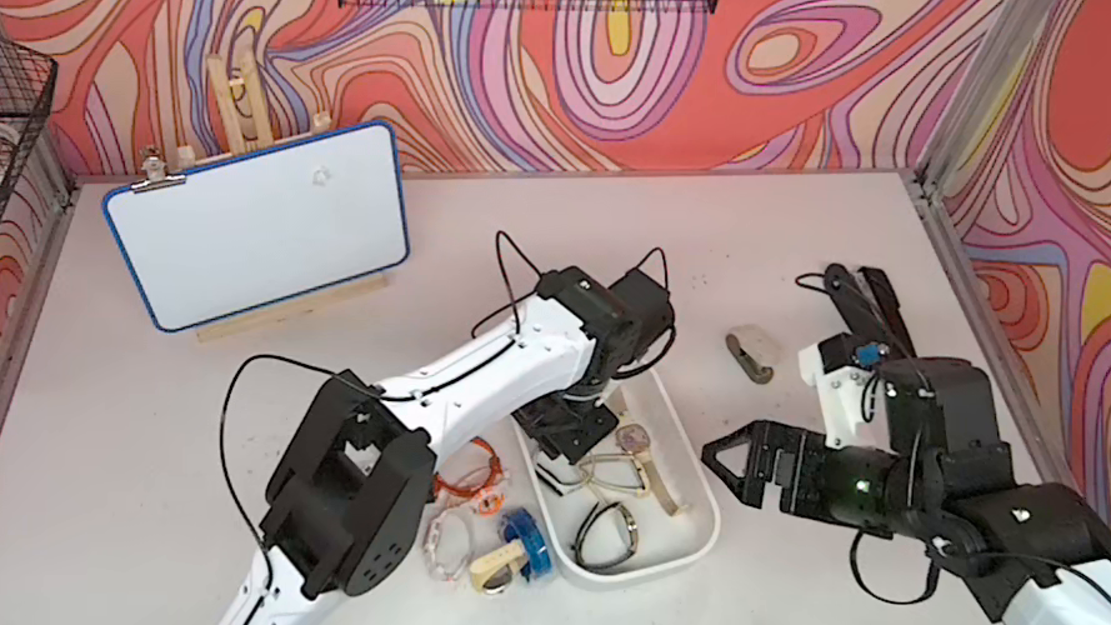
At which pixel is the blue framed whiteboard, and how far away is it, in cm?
(246, 230), 91.3 cm
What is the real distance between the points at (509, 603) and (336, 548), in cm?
34.9
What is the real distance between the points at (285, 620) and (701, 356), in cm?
60.0
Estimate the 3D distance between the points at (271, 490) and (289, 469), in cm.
2.5
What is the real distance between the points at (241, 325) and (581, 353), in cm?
48.9
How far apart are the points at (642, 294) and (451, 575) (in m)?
0.328
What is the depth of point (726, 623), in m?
0.865
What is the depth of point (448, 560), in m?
0.904
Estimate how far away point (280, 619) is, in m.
0.613
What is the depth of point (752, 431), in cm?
70.7
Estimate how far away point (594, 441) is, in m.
0.849
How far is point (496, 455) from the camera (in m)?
0.933
